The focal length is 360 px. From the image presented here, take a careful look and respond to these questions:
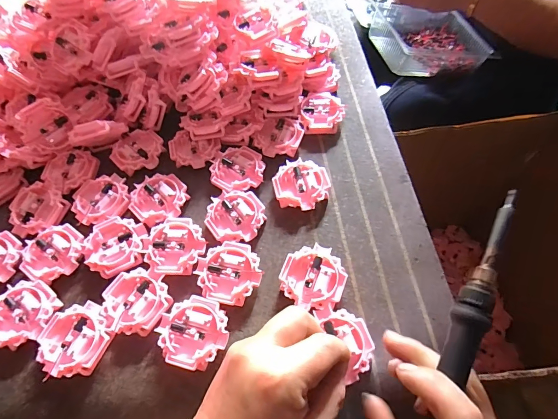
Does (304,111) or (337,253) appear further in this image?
(304,111)

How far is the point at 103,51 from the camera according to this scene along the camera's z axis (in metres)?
0.360

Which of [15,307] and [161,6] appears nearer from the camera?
[15,307]

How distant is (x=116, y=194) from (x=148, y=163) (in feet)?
0.149

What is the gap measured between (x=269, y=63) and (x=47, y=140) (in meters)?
0.238

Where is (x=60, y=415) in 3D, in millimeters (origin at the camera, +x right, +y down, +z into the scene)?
(-166, 156, 271)

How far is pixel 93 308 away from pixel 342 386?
0.675 ft

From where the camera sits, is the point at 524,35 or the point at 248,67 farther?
the point at 524,35

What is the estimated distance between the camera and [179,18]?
36.6 centimetres

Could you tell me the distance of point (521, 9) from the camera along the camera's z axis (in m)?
0.573

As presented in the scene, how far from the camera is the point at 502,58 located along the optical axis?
0.647 m

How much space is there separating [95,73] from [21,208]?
16.1 centimetres

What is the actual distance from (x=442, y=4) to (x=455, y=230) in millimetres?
554

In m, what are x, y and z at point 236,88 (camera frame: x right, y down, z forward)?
(-0.045, -0.127, 0.375)

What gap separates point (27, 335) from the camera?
28.3cm

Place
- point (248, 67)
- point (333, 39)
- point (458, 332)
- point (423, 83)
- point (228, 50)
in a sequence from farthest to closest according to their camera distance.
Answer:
point (423, 83)
point (333, 39)
point (228, 50)
point (248, 67)
point (458, 332)

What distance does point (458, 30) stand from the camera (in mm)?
733

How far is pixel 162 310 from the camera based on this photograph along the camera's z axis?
289 mm

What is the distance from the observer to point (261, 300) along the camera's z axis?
30.1 centimetres

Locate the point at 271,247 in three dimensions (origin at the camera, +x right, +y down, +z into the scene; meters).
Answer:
(-0.007, 0.034, 0.325)

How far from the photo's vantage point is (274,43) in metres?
0.374

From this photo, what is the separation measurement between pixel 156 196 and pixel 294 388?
22.0cm

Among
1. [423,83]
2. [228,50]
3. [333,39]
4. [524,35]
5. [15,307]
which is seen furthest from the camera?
[423,83]
